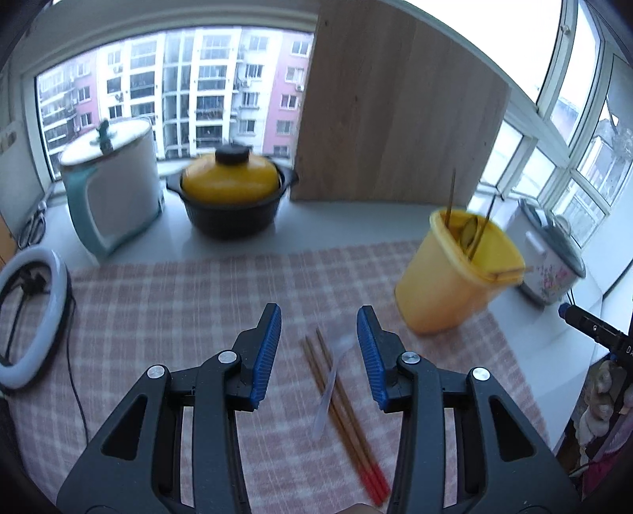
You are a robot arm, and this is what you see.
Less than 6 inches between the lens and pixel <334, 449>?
Nope.
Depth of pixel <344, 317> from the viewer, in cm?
Around 29.9 centimeters.
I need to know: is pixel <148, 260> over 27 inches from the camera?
Nope.
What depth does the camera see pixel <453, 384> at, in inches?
Around 2.4 inches.
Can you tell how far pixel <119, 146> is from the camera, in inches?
Around 8.4 inches.
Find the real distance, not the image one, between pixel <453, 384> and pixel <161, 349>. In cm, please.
Around 27.2 centimeters.
